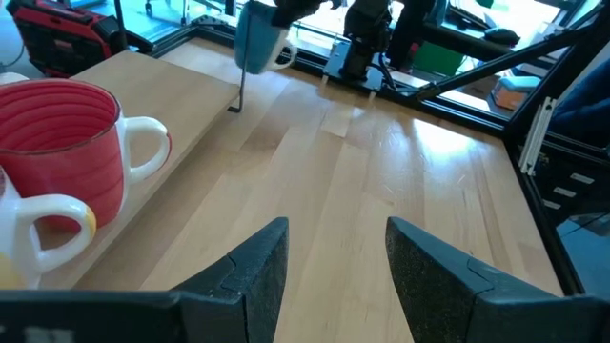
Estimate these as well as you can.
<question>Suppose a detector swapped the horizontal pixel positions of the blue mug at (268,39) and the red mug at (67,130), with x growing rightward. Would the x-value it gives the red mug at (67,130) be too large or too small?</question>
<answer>too large</answer>
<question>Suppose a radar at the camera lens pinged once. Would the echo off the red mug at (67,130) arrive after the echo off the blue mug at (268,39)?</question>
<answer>no</answer>
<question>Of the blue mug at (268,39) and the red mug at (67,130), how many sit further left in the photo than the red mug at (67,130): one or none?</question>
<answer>none</answer>
